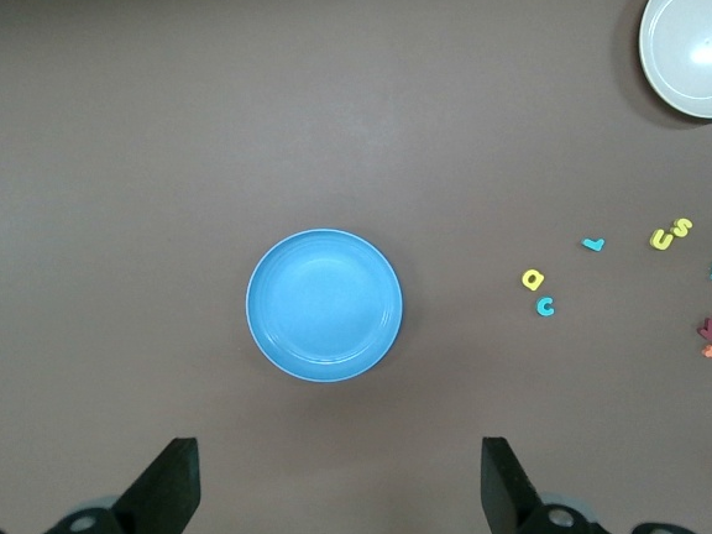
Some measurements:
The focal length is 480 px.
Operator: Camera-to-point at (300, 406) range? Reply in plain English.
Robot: 65.0 cm from the camera.
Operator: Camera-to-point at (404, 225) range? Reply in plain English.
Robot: 62.1 cm from the camera.
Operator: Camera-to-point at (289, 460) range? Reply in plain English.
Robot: 65.8 cm from the camera.
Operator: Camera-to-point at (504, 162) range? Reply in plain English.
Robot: 61.1 cm from the camera.
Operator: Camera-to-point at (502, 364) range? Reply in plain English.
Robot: 64.1 cm from the camera.
